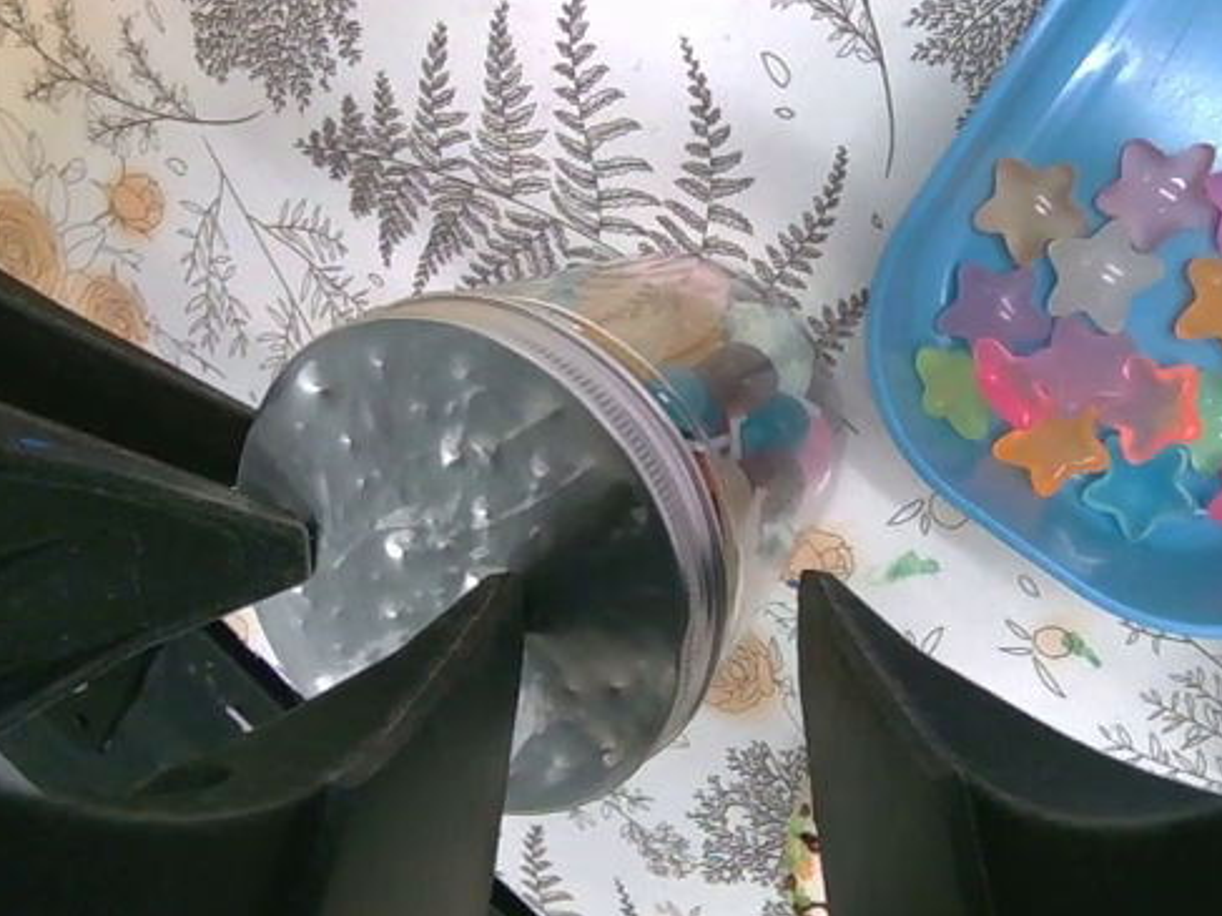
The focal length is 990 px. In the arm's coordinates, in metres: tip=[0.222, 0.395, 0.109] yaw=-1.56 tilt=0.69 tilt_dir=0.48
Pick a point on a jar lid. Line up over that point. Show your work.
Jar lid: at (455, 440)
Where the gripper would land: (661, 597)
Gap right in the picture ≈ -0.030 m
Gap up in the picture ≈ 0.023 m
Picture right, in the arm's axes = (cos(yaw), sin(yaw)) = (cos(-1.56), sin(-1.56)) = (0.011, -1.000)
Picture up, in the arm's axes = (-sin(yaw), cos(yaw)) = (1.000, 0.011)
Move = gap right · picture right + gap up · picture up = -0.030 · (0.011, -1.000) + 0.023 · (1.000, 0.011) = (0.023, 0.030) m
New position = tip + move = (0.222, 0.395) + (0.023, 0.030) = (0.245, 0.425) m
Distance to move = √(0.023² + 0.030²) = 0.038 m
Already lined up (within 0.02 m)? 0.038 ≥ 0.02, so no
